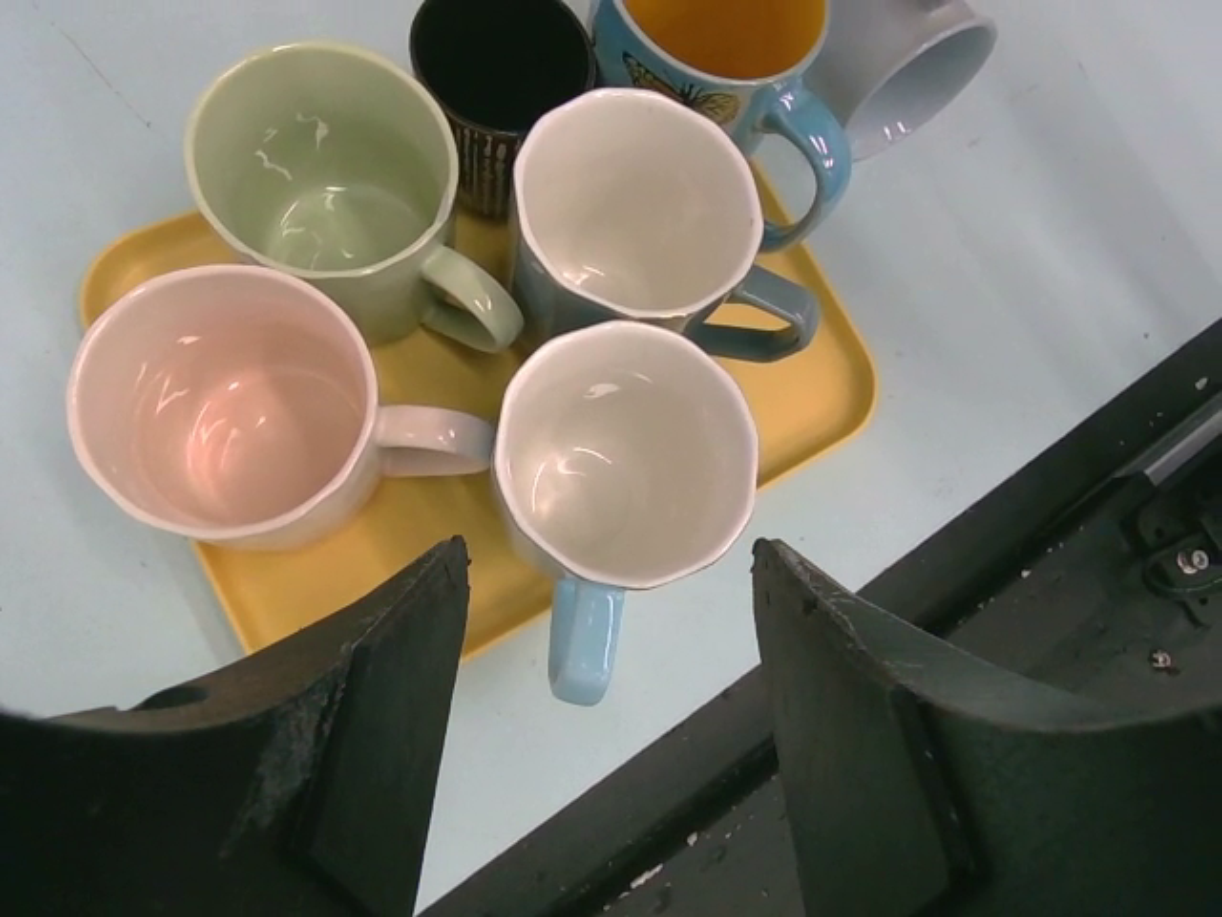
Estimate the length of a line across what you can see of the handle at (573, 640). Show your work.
True size ≈ 2.1 cm
Edge pixels: (550, 637), (616, 648)
Size in the image = √((616 − 550)² + (648 − 637)²) = 67 px
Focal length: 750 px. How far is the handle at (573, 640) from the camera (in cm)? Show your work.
Depth = focal length × true size ÷ size in the image = 750 × 2.1 ÷ 67 = 23.5 cm
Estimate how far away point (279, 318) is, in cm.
26.0
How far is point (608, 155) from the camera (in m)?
0.26
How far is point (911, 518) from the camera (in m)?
0.37
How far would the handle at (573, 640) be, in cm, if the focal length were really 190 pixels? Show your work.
Depth = focal length × true size ÷ size in the image = 190 × 2.1 ÷ 67 = 6.0 cm
